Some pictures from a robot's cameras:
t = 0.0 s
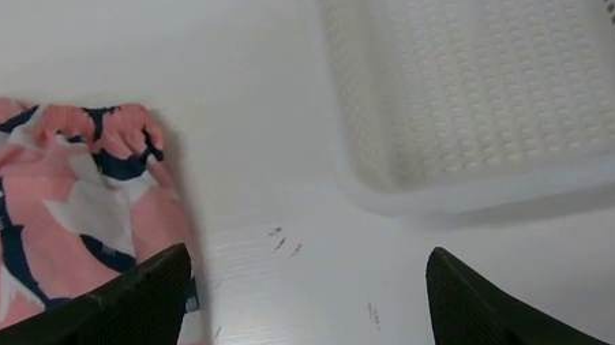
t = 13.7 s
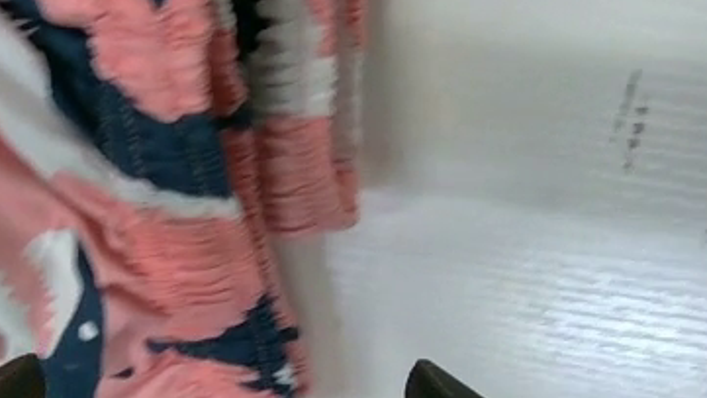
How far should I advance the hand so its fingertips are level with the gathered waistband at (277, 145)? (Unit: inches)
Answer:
1.9 in.
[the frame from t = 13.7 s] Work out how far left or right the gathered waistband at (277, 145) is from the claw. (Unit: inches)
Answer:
Right 0.4 in.
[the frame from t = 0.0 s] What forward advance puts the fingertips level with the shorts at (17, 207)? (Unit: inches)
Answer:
6.2 in.
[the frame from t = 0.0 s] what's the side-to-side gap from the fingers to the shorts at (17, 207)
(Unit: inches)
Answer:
Left 8.8 in.
